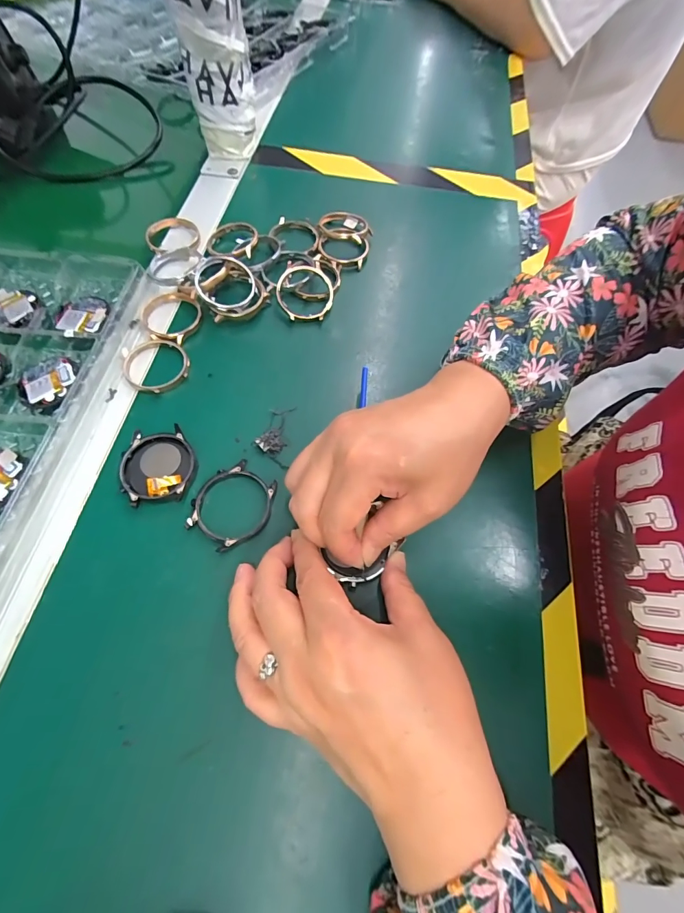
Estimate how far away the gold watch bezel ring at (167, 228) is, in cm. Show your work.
Endpoints: (145, 239), (198, 229)
Actual span ~ 4.8 cm
Span in the image = sqrt((198 - 145)**2 + (239 - 229)**2) = 54 px
Focal length ~ 380 px
Depth = focal length * actual span / span in the image = 380 * 4.8 / 54 = 33.8 cm
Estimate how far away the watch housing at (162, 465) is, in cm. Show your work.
Endpoints: (175, 425), (174, 500)
Actual span ~ 4.8 cm
Span in the image = sqrt((175 - 174)**2 + (500 - 425)**2) = 75 px
Depth = focal length * actual span / span in the image = 380 * 4.8 / 75 = 24.3 cm
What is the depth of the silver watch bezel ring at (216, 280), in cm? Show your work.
Endpoints: (194, 284), (256, 284)
Actual span ~ 4.9 cm
Span in the image = 256 - 194 = 62 px
Depth = focal length * actual span / span in the image = 380 * 4.9 / 62 = 30.0 cm
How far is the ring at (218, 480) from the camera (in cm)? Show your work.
Endpoints: (265, 482), (217, 550)
Actual span ~ 5.2 cm
Span in the image = sqrt((265 - 217)**2 + (550 - 482)**2) = 83 px
Depth = focal length * actual span / span in the image = 380 * 5.2 / 83 = 23.8 cm
